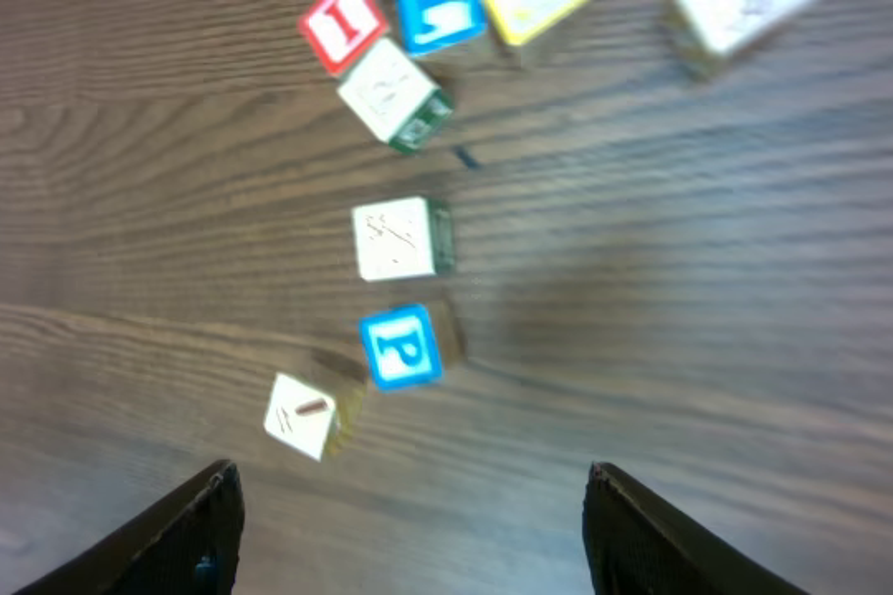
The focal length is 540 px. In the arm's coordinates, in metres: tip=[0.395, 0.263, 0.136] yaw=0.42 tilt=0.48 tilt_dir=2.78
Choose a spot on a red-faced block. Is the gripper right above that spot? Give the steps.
Red-faced block: at (339, 43)
Spot straight below the gripper: (528, 345)
Gap right in the picture ≈ -0.073 m
Gap up in the picture ≈ 0.123 m
Picture right, in the arm's axes = (cos(yaw), sin(yaw)) = (cos(0.42), sin(0.42)) = (0.913, 0.408)
Picture up, in the arm's axes = (-sin(yaw), cos(yaw)) = (-0.408, 0.913)
Move = gap right * picture right + gap up * picture up = -0.073 * (0.913, 0.408) + 0.123 * (-0.408, 0.913) = (-0.117, 0.083) m
New position = tip + move = (0.395, 0.263) + (-0.117, 0.083) = (0.278, 0.346) m
Length of the move = sqrt((-0.117)^2 + 0.083^2) = 0.143 m
Lined up (within 0.02 m)? 0.143 >= 0.02, so no
